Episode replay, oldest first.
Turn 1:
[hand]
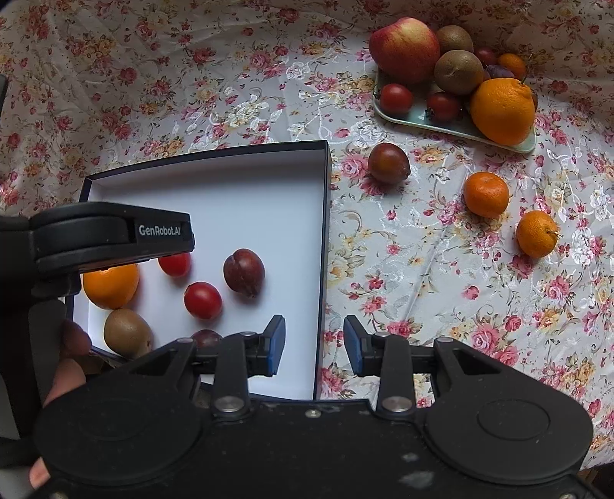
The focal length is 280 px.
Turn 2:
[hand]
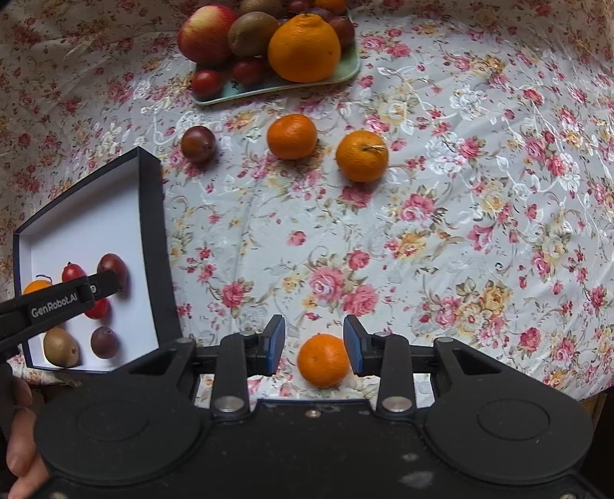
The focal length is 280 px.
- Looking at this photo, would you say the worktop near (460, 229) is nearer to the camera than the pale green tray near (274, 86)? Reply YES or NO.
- YES.
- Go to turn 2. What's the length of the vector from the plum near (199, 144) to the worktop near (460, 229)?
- 23.8 cm.
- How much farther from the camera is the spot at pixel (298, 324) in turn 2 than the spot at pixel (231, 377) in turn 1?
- 15.9 cm.
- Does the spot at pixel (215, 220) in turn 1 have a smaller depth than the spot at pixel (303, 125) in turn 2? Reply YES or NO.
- NO.
